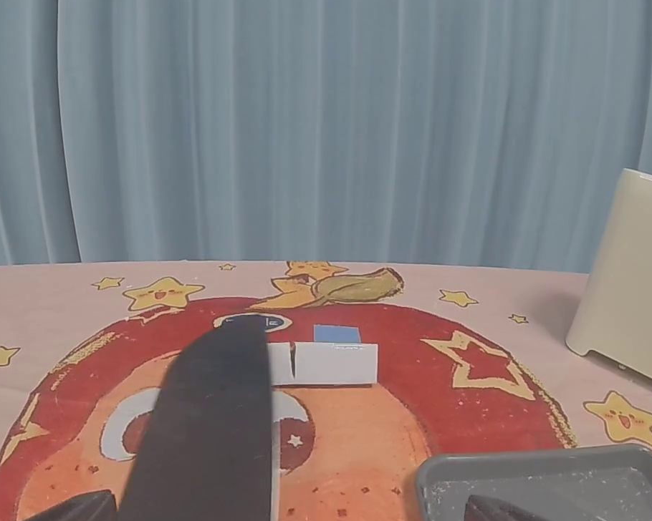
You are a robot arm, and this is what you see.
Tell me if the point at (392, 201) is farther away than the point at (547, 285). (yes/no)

Yes

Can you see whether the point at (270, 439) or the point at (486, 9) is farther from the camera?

The point at (486, 9) is farther.

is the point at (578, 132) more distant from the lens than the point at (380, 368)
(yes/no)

Yes

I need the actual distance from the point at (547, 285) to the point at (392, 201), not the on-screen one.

They're about 54.0 cm apart.

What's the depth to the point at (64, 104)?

Somewhere near 74.4 cm.

